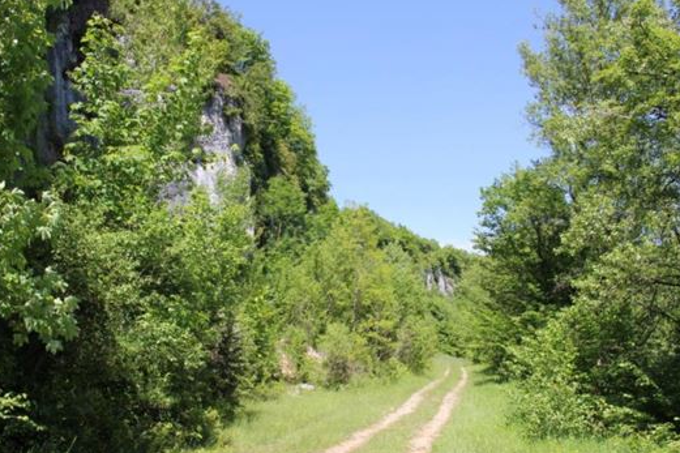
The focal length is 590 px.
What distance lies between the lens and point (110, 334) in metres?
8.96

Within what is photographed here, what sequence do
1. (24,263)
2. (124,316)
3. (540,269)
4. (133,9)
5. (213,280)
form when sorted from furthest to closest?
(540,269)
(133,9)
(213,280)
(124,316)
(24,263)

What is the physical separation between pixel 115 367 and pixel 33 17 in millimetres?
5537

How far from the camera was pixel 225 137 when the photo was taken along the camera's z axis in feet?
114

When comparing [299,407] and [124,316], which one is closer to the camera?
[124,316]

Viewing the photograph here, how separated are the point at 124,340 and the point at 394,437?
318 inches

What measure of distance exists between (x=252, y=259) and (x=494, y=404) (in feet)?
45.9

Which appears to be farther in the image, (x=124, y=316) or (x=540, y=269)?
(x=540, y=269)

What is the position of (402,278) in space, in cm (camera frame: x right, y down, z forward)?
(470, 394, 4436)

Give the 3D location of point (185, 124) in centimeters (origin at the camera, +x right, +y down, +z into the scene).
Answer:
(-273, -180, 1035)

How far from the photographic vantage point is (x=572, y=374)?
1544 cm

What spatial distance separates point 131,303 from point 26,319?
442cm

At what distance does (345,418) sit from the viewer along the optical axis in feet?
58.9

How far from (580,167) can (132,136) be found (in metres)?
16.0

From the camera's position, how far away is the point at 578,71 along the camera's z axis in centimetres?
2373

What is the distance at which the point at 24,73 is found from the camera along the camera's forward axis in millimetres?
6138

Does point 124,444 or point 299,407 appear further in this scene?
point 299,407

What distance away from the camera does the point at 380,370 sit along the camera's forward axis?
105ft

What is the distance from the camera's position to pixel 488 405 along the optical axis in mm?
22114

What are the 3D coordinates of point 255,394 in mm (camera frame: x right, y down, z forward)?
(-3080, 6105, 21167)

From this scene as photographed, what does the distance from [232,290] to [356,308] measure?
725 inches

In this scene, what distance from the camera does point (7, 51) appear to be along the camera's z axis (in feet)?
19.0

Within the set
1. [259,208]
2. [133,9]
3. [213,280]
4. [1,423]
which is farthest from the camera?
[259,208]
